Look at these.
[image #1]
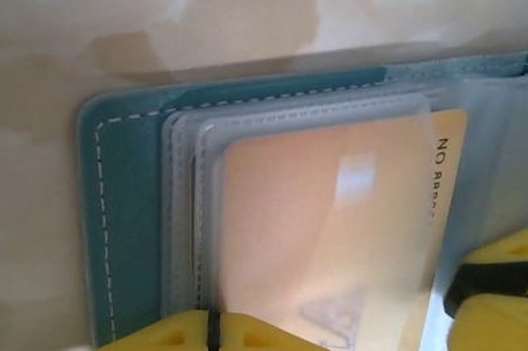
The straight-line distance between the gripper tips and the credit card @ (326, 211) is 30 mm.
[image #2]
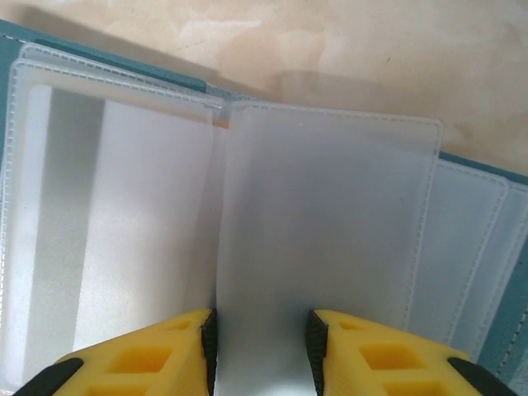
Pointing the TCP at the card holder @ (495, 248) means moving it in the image up.
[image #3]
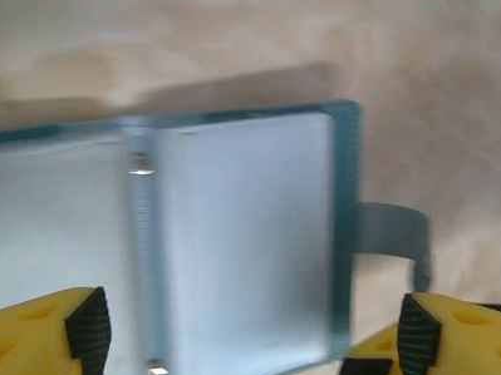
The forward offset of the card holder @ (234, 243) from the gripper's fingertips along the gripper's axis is 62 mm.
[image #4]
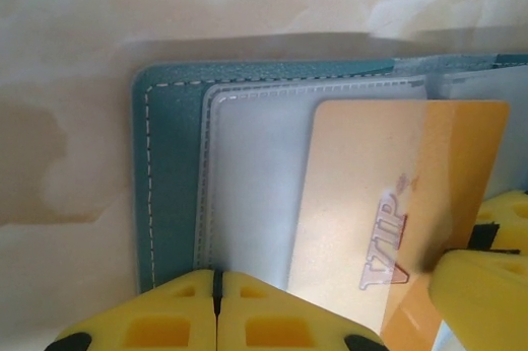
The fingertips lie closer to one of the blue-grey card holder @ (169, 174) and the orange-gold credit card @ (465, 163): the blue-grey card holder.
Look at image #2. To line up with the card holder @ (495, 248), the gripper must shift right.
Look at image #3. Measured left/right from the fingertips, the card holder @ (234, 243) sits 7 mm to the left.
